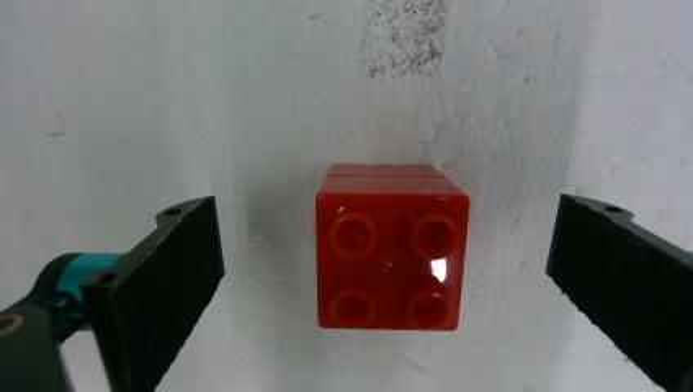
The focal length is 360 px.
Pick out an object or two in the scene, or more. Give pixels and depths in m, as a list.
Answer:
- block (391,258): 0.076 m

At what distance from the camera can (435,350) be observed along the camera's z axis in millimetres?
129

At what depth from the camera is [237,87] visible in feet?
0.355

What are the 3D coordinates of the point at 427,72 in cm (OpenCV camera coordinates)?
(2.4, -3.7, 10.6)

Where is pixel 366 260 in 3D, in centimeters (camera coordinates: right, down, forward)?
(0.4, 1.4, 7.6)

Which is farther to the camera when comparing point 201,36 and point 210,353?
point 210,353

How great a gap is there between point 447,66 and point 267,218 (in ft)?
0.242

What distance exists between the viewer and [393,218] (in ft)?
0.242

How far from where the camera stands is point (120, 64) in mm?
107

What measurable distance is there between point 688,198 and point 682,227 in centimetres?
1.0

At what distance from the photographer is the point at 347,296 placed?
0.250ft

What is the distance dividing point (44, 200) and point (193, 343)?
7.0 cm

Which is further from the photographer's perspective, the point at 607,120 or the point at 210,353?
the point at 210,353

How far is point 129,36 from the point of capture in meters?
0.106

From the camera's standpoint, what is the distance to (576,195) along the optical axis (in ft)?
0.376

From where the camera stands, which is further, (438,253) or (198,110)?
(198,110)

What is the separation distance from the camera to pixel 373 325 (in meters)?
0.079

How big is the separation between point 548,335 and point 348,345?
0.235 ft
